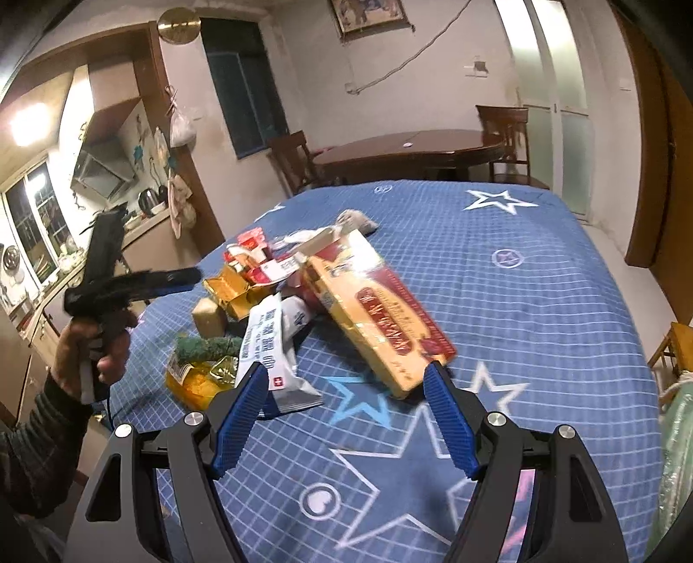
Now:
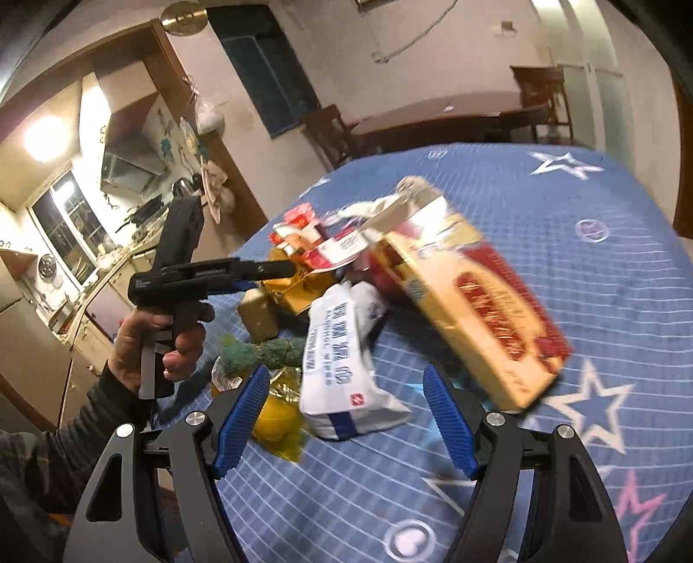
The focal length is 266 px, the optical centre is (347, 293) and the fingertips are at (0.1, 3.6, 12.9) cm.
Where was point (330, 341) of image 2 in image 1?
[261, 336]
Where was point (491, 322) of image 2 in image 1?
[383, 326]
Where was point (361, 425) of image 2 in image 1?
[282, 405]
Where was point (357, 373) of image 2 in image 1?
[279, 361]
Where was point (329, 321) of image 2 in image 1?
[262, 322]
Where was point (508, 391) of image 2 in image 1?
[395, 378]
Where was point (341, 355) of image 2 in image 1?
[267, 347]
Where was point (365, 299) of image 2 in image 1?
[293, 309]
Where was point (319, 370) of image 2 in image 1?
[251, 358]
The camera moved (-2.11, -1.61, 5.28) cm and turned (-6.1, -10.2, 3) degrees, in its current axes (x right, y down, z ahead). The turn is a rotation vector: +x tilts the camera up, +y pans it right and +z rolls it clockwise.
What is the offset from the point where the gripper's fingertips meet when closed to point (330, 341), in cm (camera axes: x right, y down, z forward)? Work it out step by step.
Same point in image 1: (261, 336)
Lens distortion: too large to triangulate
Estimated depth ≈ 18.5 cm
Right of the camera = (x − centre x) × depth / focal length = (330 − 347) × 18.5 / 266 = -1.2 cm
Down from the camera = (y − centre y) × depth / focal length = (341 − 293) × 18.5 / 266 = 3.3 cm
Offset = (right, down, depth) − fingertips = (-1.2, 3.3, 18.5) − (0.1, 3.6, 12.9) = (-1.3, -0.3, 5.6) cm
Between the fingers? no
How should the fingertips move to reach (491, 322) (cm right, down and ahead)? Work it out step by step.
Same point in image 1: (383, 326)
Lens distortion: too large to triangulate
Estimated depth ≈ 13.4 cm
Right of the camera ≈ 8.2 cm
Down from the camera ≈ 1.7 cm
Offset = (right, down, depth) − fingertips = (8.2, 1.7, 13.4) − (0.1, 3.6, 12.9) = (8.1, -1.9, 0.5) cm
Between the fingers? no
